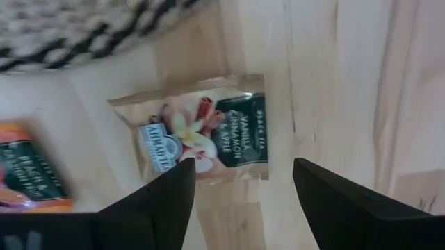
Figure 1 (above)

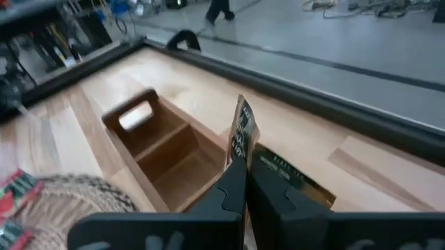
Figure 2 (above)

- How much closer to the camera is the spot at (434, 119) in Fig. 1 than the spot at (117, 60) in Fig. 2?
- 44.1 cm
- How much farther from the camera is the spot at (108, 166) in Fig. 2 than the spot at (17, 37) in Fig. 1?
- 18.8 cm
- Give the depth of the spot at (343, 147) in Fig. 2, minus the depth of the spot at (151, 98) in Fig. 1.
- 10.6 cm
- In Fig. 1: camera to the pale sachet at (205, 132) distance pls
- about 12.2 cm
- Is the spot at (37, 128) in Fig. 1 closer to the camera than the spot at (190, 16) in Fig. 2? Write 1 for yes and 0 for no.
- 1
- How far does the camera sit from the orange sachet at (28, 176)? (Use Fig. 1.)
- about 13.3 cm
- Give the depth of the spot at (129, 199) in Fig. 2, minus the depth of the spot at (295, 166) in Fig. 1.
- 13.3 cm
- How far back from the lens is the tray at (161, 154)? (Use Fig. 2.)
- about 22.6 cm
